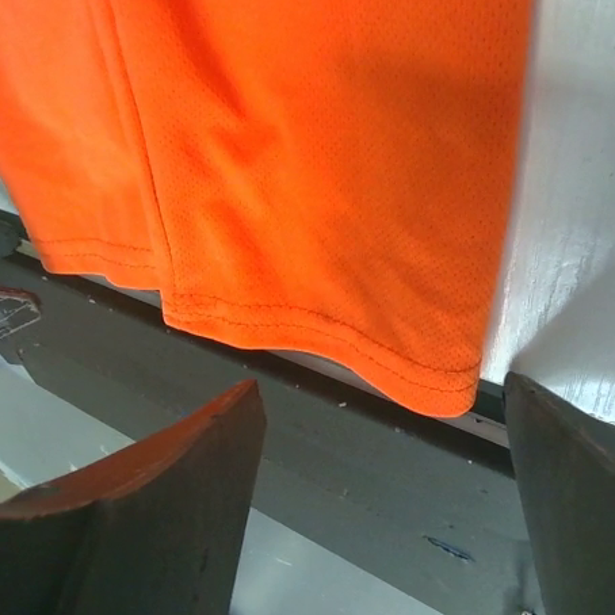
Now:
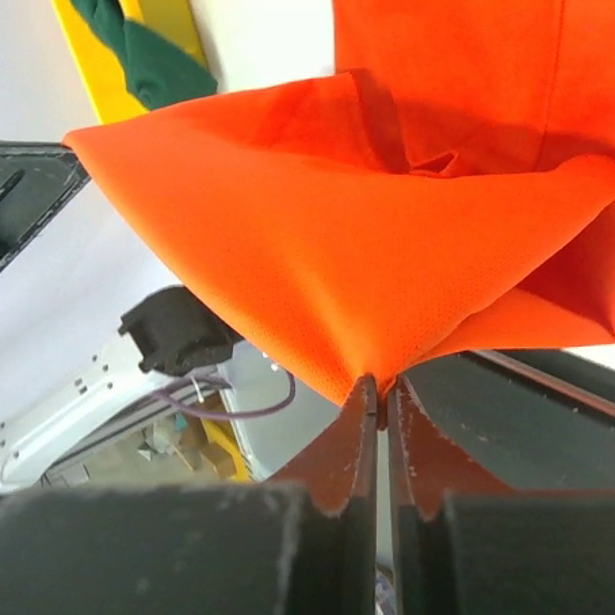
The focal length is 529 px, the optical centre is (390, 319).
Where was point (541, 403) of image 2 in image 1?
[292, 397]
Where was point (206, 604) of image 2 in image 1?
on the gripper
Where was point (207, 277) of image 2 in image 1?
moved
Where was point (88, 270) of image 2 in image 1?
out of view
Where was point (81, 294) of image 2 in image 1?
out of view
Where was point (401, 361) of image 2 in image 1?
moved
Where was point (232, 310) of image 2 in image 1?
moved
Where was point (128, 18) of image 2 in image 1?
out of view
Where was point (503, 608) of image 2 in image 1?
on the gripper
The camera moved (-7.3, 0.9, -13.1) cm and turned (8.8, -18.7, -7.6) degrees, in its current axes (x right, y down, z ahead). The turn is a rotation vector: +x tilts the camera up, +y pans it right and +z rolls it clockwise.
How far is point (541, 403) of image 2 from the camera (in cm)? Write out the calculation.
Match in image 1: (292, 397)
Lens distortion: small
With the camera's turn undone = (292, 397) rotated by (-8.8, 18.7, 7.6) degrees = (450, 479)
Shift in x = 450 - 541 = -91 px
Pixels from centre = 450 - 390 = 60 px
Depth = (focal length * move right - pixels from centre * move ahead) / shift = (529 * (-7.3) - 60 * (-13.1)) / (-91) = (-3861.7 - (-786)) / (-91) = -3075.7 / (-91) = 33.8 cm
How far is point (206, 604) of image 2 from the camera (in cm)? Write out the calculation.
Match in image 1: it moves with the camera, so can't triangulate
Depth by eye ~ 2.9 cm
